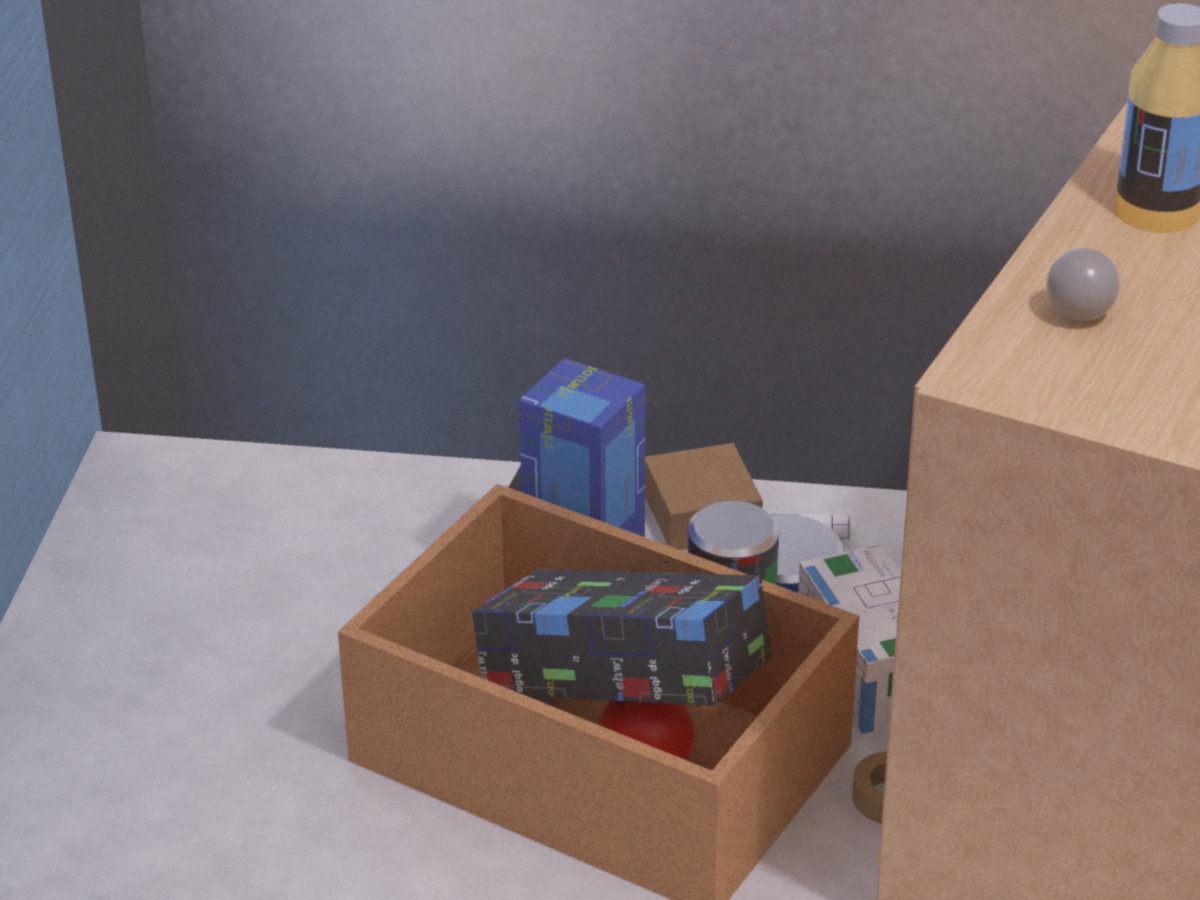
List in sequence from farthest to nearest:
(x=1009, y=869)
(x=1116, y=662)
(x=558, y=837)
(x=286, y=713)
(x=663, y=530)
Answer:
(x=663, y=530)
(x=286, y=713)
(x=558, y=837)
(x=1009, y=869)
(x=1116, y=662)

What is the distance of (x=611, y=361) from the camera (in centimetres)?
247.9

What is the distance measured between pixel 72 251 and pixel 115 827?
51.9 centimetres

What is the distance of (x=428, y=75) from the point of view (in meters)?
2.328

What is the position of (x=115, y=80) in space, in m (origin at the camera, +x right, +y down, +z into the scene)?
(-0.815, -0.622, 4.450)

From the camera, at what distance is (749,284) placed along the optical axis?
240.9cm

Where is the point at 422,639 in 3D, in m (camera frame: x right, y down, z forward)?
(-0.128, 0.137, 1.910)

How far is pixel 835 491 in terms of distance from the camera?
7.048ft

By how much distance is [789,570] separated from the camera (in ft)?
6.589

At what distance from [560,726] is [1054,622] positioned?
14.26 inches

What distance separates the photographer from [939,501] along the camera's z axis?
153.9 centimetres

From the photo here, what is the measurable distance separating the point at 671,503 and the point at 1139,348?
23.68 inches

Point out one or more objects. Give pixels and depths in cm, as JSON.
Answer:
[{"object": "ball", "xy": [1083, 284], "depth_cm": 153.7}, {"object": "box", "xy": [694, 486], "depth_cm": 209.2}]

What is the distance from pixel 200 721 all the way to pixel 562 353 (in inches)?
26.61

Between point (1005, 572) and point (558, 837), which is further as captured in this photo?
point (558, 837)

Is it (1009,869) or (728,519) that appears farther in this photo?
(728,519)

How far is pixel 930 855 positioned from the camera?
1.696 metres

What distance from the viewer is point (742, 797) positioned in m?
1.738
